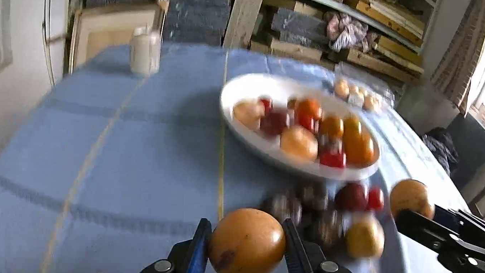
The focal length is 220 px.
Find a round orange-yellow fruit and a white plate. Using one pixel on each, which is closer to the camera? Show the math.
Round orange-yellow fruit: at (246, 245), depth ≈ 9.8 cm
White plate: at (246, 86), depth ≈ 35.9 cm
Compare the depths: 9.8 < 35.9
Closer to the camera: round orange-yellow fruit
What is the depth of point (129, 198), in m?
0.195
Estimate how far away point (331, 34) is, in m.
1.150
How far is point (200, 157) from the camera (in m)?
0.257
